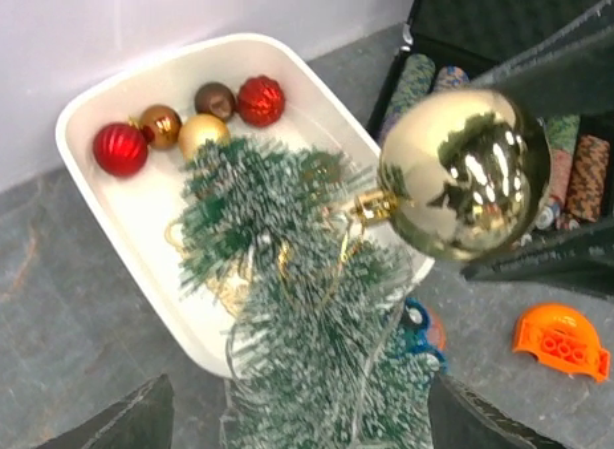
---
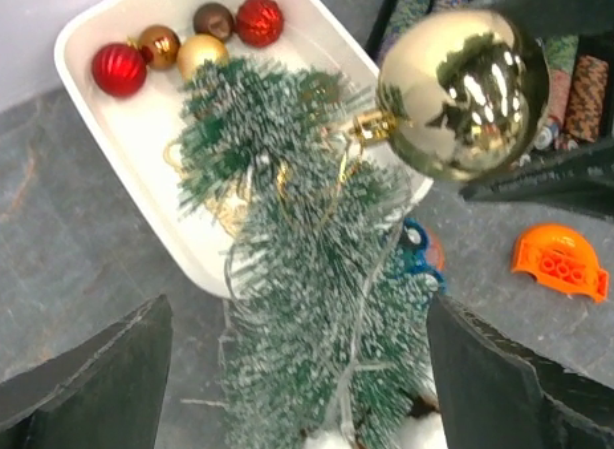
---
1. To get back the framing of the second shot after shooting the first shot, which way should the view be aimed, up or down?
down
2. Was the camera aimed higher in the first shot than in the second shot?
yes
